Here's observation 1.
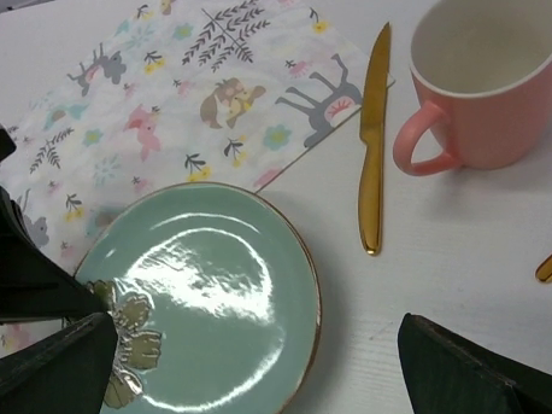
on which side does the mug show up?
Right.
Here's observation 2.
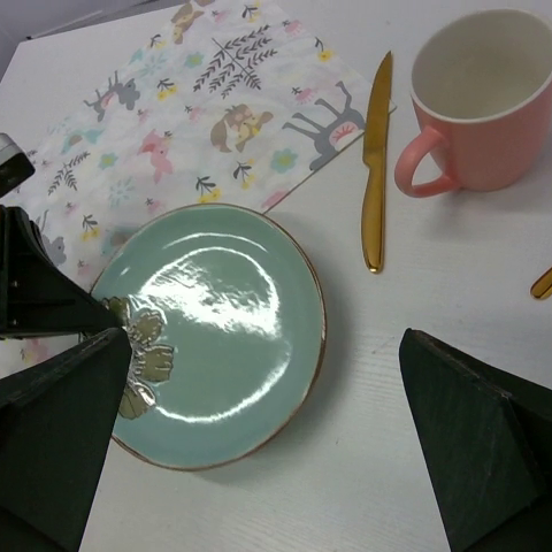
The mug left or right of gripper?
Right.
